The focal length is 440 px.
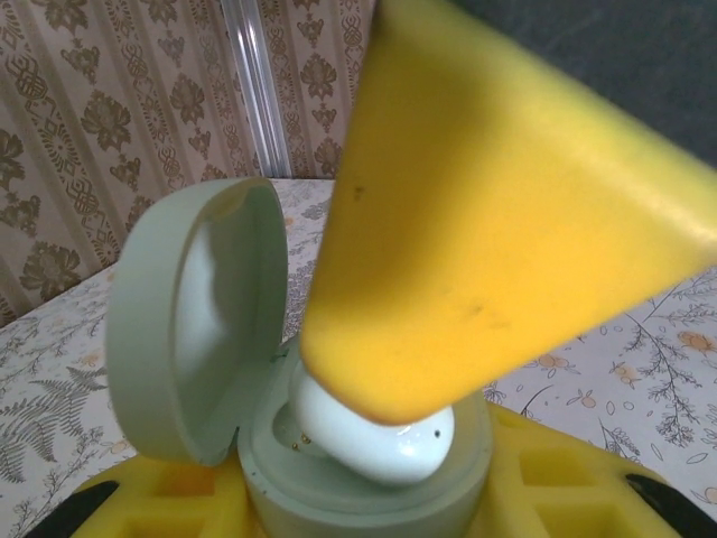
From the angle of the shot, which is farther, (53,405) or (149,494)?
(53,405)

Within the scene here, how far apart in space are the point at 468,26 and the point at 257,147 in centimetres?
82.1

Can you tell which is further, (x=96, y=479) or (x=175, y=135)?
(x=175, y=135)

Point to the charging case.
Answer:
(191, 325)

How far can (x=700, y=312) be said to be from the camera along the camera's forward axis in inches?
13.24

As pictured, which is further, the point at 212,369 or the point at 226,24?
the point at 226,24

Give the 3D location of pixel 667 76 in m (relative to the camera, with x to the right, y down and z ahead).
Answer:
(0.022, -0.014, 0.031)

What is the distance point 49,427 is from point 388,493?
0.356 metres

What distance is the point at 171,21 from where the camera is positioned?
0.610 m

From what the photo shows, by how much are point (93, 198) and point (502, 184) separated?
61.6 cm

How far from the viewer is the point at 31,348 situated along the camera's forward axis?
406 millimetres

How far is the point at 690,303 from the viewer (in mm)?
347

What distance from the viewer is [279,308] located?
9.8cm

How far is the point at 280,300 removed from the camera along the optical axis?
0.324ft

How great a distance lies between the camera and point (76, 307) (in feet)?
1.517

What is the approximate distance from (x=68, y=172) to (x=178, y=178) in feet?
0.528

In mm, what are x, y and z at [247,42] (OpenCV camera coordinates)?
(-191, -377, 718)

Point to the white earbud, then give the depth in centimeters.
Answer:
[381, 448], 4.9 centimeters

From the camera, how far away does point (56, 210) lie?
498 millimetres
